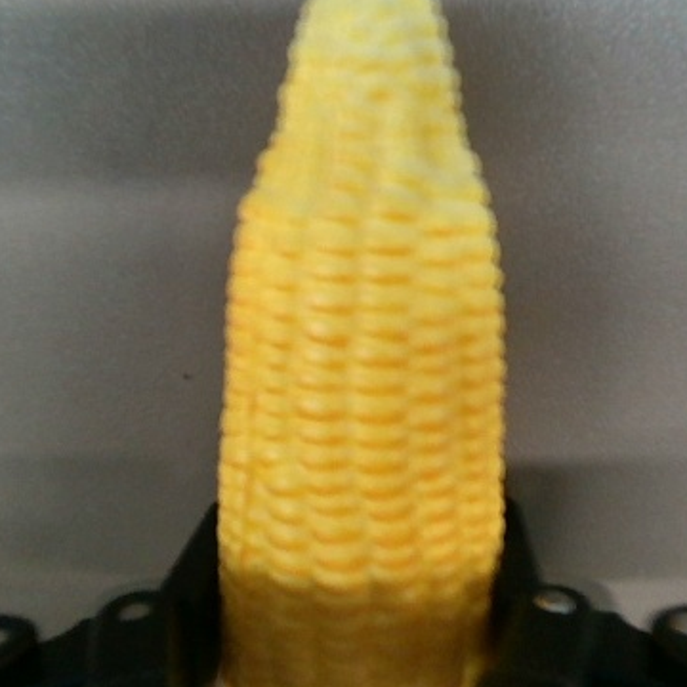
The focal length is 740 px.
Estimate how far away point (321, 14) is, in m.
0.110
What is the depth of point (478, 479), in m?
0.114
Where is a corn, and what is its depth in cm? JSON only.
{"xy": [359, 493], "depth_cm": 10.7}
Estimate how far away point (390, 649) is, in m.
0.113
